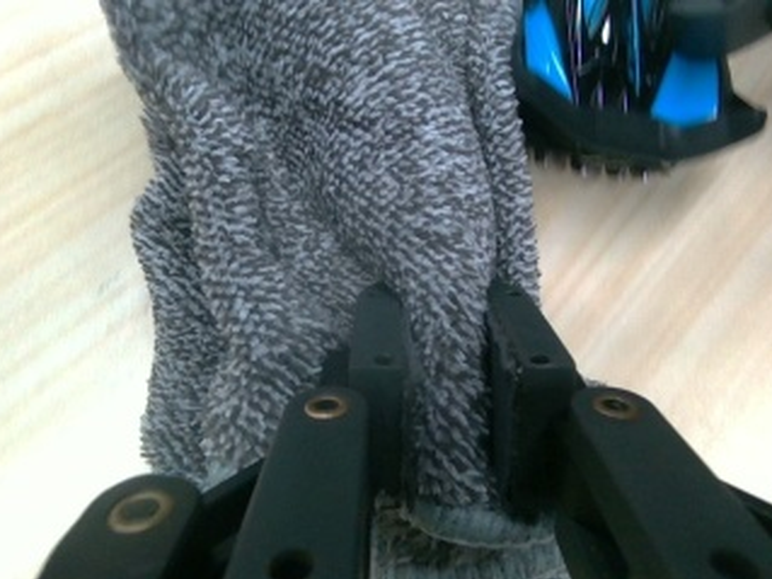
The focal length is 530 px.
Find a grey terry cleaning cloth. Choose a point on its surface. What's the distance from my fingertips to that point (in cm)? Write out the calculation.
Where the fingertips would meet: pixel (432, 325), depth ≈ 11.4 cm
Grey terry cleaning cloth: pixel (342, 180), depth ≈ 8.9 cm
Ahead = object depth - fingertip depth = 8.9 - 11.4 = -2.5 cm
Right of the fingertips ≈ -1.7 cm
Down from the fingertips ≈ -2.6 cm
Straight-line distance = √(ahead² + right² + down²) = √((-2.5)² + (-1.7)² + (-2.6)²) = 4.0 cm
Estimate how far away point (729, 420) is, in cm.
14.1
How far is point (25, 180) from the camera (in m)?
0.131
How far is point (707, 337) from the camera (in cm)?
14.7
